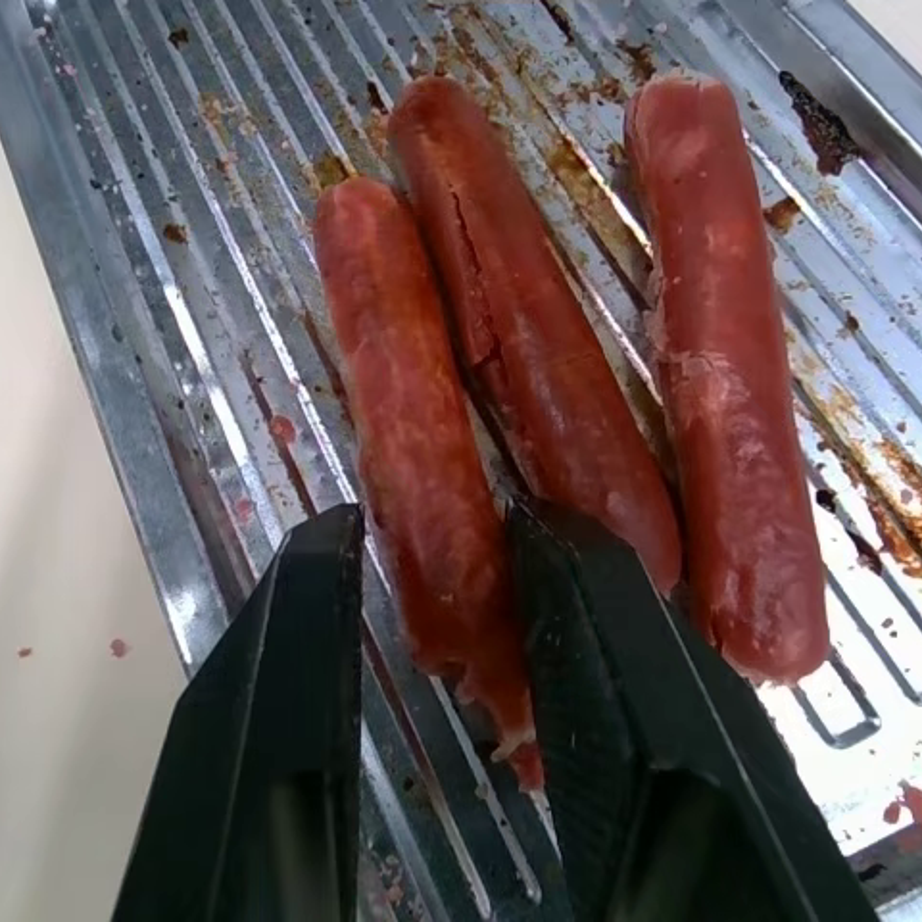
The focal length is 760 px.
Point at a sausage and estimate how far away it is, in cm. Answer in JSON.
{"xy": [713, 321], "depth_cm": 10.5}
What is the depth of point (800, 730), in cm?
10.1
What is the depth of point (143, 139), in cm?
14.9
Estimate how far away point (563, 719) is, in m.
0.073
